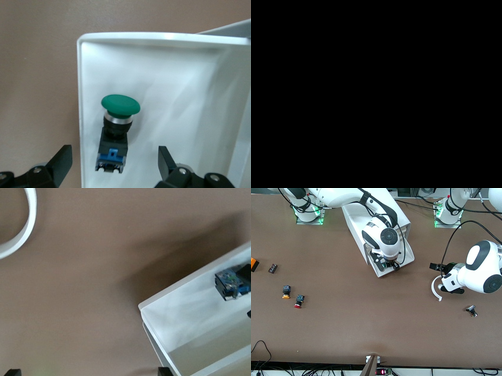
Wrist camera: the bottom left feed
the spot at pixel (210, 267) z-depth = 355 mm
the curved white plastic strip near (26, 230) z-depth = 289 mm
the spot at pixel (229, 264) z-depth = 362 mm
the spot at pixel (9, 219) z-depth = 294 mm
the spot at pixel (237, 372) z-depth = 378 mm
